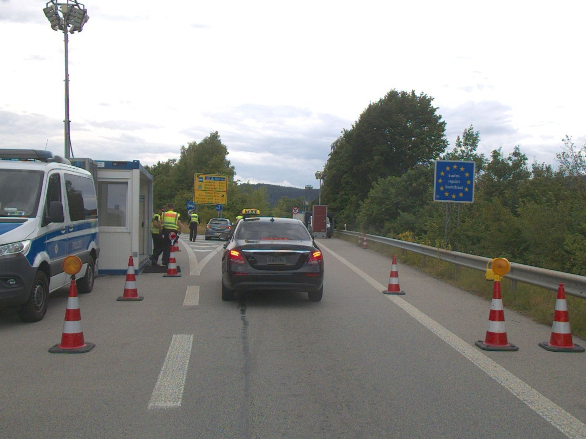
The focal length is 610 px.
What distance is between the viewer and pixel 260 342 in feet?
25.0

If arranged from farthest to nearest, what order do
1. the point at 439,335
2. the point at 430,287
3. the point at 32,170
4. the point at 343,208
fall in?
the point at 343,208 → the point at 430,287 → the point at 32,170 → the point at 439,335

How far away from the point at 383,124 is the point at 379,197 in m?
17.7

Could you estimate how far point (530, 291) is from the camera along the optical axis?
37.2 feet

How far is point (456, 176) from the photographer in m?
22.9

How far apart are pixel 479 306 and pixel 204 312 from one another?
4.85 metres

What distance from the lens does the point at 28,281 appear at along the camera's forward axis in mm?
8078

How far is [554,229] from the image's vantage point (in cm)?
1589

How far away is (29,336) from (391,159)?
156ft

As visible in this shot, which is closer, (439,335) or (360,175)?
(439,335)

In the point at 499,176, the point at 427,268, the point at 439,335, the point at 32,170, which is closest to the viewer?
the point at 439,335

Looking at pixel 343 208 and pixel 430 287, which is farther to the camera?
pixel 343 208

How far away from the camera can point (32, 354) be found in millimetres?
6721

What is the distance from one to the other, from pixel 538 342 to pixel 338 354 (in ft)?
7.65

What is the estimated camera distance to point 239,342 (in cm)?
750

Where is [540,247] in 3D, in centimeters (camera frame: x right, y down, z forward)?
(653, 70, 1603)

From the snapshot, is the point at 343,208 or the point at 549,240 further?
the point at 343,208

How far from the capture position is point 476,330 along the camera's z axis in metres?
7.83

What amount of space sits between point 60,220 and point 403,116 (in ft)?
146

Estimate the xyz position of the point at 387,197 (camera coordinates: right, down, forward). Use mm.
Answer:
(5291, -1176, 34156)

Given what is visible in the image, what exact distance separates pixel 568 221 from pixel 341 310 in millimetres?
8758

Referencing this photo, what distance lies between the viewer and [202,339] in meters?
7.56

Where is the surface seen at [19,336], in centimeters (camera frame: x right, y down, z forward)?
(-343, 140, 765)
